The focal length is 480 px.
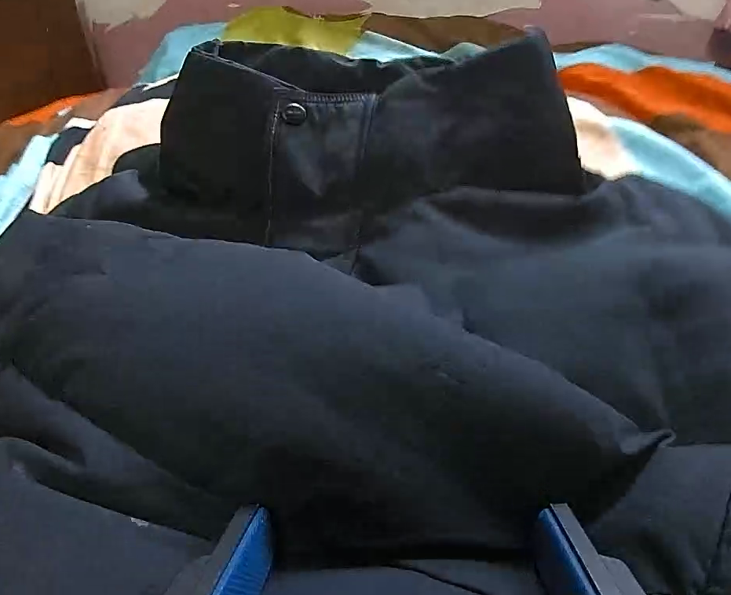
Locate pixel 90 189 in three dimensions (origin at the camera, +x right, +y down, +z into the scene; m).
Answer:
(-0.217, -0.095, 0.333)

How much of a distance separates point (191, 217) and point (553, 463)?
0.784 ft

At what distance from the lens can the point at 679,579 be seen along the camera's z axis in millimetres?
72

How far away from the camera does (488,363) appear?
0.10 metres

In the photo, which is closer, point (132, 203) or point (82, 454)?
point (82, 454)

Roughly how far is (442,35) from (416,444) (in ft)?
2.60

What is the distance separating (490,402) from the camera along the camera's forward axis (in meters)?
0.10

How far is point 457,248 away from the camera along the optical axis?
187mm

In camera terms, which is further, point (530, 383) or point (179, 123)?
point (179, 123)

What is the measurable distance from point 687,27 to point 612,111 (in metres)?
0.58

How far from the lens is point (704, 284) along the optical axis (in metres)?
0.13

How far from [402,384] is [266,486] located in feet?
0.13

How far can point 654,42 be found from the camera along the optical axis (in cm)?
73.1

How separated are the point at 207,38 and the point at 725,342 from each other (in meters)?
0.98

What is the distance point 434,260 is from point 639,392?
96 mm

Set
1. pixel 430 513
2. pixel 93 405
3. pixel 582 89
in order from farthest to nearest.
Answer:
pixel 582 89 → pixel 93 405 → pixel 430 513

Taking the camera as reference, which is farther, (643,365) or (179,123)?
(179,123)

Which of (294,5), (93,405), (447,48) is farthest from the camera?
(294,5)

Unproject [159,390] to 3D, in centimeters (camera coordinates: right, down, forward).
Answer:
(-5.3, 2.2, 11.3)

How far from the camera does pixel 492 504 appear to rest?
97mm

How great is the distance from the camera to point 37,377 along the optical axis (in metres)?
0.13

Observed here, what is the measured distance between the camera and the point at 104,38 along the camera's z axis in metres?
1.17

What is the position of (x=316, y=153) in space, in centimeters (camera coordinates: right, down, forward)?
(-2.7, -7.8, 25.1)
